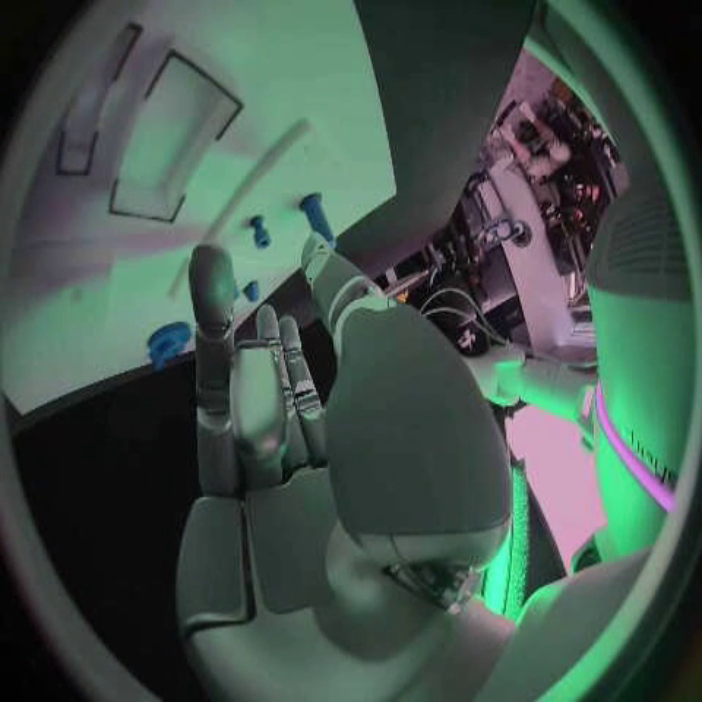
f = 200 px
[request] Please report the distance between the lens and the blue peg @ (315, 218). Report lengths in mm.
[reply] 148mm
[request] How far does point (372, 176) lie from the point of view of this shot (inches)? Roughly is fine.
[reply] 7in
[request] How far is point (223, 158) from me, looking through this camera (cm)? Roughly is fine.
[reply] 8cm
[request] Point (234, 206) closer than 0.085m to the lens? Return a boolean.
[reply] false
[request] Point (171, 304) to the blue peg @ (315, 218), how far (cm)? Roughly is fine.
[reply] 17cm
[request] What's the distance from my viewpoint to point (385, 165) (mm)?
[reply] 165mm
